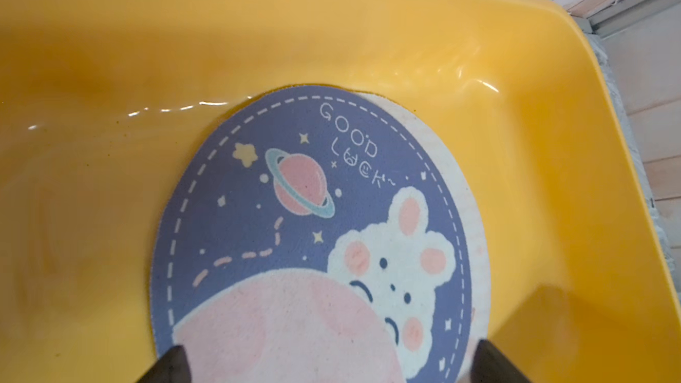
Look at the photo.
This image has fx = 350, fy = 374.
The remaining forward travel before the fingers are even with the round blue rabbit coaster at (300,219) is 7cm.
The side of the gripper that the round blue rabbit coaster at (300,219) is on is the left.
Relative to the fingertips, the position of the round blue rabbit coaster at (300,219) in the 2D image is higher.
